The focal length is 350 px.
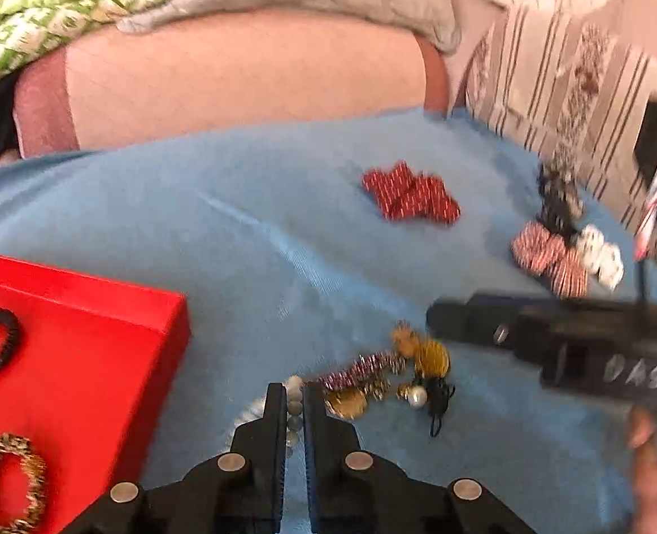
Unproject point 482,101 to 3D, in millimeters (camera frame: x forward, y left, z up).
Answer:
(635, -334, 360)

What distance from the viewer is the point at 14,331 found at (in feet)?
0.50

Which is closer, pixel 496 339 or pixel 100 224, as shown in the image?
pixel 496 339

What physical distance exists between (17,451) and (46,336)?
0.276ft

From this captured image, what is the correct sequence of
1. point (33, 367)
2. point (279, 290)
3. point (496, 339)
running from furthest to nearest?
point (279, 290) → point (33, 367) → point (496, 339)

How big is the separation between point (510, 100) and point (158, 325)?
0.72 metres

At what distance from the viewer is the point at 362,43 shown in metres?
0.53

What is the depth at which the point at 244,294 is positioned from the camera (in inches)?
8.95

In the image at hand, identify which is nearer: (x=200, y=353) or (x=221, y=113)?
(x=200, y=353)

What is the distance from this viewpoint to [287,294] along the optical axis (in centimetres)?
23.5

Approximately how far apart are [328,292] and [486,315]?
12.9 cm

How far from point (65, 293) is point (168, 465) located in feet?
0.44

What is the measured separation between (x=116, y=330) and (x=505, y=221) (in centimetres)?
40.2

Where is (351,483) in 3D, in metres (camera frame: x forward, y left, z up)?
(0.070, -0.006, -0.051)

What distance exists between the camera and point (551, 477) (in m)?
0.15

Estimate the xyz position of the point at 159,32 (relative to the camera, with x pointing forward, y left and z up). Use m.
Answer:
(0.365, 0.224, 0.341)

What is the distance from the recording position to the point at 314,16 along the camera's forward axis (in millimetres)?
479

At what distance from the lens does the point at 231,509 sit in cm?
6.1

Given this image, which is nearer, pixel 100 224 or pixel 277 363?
pixel 277 363

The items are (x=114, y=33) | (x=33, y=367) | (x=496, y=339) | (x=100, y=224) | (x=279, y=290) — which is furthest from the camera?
(x=114, y=33)

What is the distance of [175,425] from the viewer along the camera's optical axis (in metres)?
0.15

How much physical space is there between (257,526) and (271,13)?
605mm

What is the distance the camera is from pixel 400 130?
0.54m
